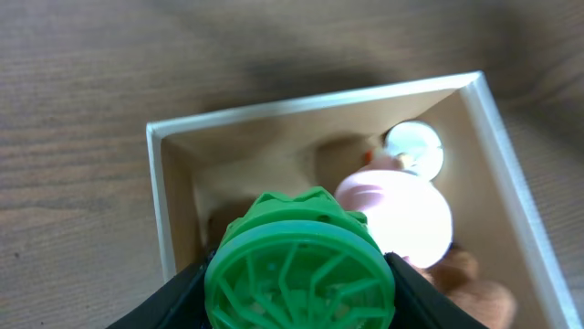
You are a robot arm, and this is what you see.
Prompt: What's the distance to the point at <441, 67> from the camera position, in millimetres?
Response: 295 mm

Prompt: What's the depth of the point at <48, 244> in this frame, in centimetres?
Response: 20.9 cm

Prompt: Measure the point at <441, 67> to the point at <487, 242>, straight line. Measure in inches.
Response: 7.3 in

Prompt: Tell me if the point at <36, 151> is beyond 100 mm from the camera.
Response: yep

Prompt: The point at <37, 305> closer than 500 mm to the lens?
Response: yep

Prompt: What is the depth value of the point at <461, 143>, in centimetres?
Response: 18.9 cm

